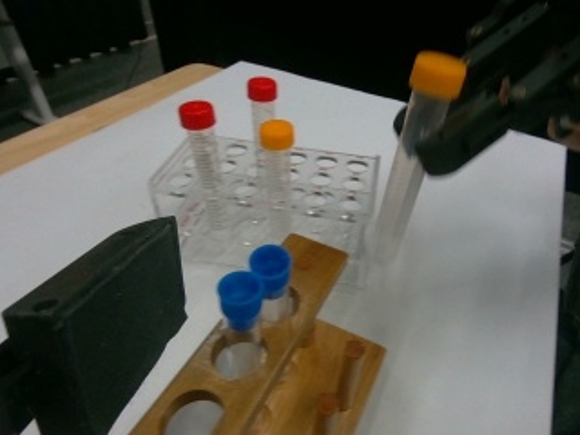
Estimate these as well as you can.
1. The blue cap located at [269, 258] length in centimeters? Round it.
2 centimetres end to end.
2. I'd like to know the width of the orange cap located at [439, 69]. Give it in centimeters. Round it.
2 centimetres
